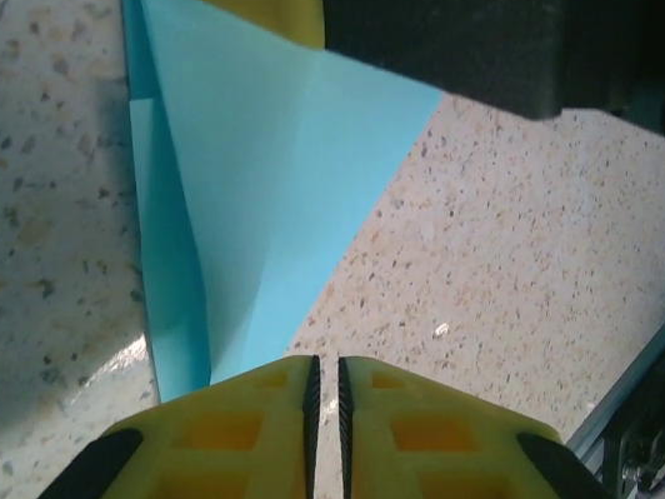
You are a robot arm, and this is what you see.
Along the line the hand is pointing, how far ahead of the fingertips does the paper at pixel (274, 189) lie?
4.0 cm.
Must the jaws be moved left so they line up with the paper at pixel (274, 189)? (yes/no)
Yes.
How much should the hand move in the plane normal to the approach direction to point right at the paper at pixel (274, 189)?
Left 1.4 cm / up 2.1 cm.
